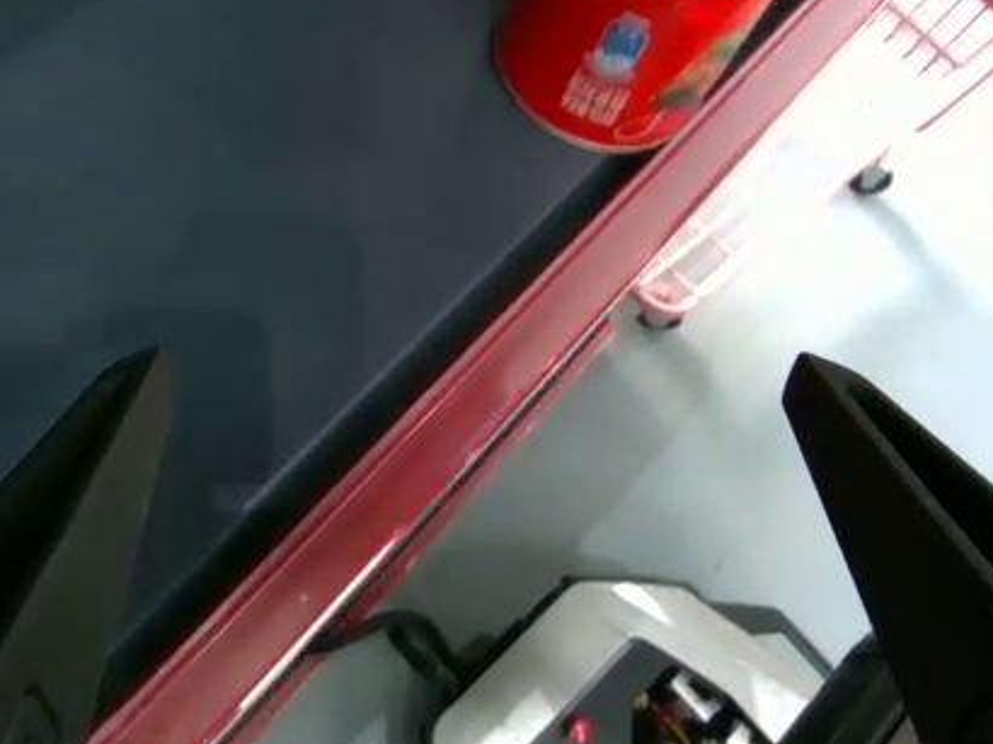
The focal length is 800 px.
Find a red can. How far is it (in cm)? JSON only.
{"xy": [616, 32], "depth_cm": 19.8}
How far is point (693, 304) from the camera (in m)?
1.31
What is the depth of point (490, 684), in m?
0.90
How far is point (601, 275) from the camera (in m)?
0.24
